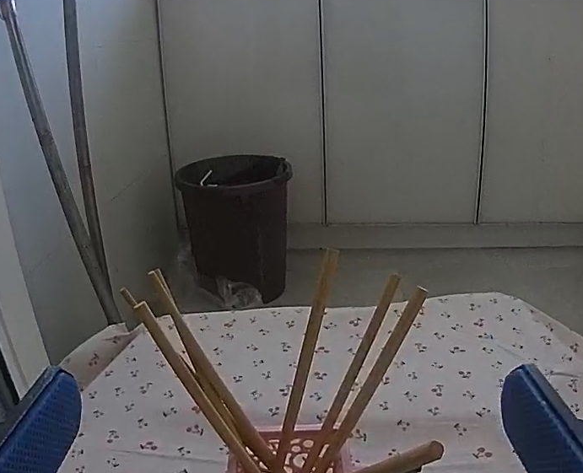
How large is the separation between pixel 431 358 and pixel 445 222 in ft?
2.768

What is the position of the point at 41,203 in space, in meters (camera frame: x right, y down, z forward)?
(-0.365, -0.047, 0.699)

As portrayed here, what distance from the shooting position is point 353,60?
117.6cm

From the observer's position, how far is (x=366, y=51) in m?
1.164

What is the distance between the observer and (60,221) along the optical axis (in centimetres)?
74.9

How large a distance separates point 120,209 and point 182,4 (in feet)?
1.748

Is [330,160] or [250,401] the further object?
[330,160]

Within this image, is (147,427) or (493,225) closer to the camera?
(147,427)

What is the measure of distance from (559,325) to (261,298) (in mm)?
605

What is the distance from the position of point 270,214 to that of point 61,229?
462 mm

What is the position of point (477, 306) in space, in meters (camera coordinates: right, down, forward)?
(0.235, 0.089, 0.625)

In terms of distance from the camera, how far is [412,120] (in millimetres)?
1222

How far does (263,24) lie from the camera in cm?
116.0

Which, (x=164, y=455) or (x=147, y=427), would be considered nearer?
(x=164, y=455)

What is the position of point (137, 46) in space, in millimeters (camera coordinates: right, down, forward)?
(-344, -421, 1068)

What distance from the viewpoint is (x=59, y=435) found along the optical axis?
0.097 meters

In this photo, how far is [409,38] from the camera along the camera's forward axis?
1.141m

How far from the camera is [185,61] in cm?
121.2

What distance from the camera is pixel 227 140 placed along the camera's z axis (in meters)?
1.284

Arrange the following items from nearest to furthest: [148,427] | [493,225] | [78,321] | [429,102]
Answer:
1. [148,427]
2. [78,321]
3. [429,102]
4. [493,225]

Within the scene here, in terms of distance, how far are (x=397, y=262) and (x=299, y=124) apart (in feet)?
1.416

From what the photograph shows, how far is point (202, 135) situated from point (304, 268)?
42.5 cm

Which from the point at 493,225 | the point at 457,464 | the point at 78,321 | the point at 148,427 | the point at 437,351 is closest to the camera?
the point at 457,464
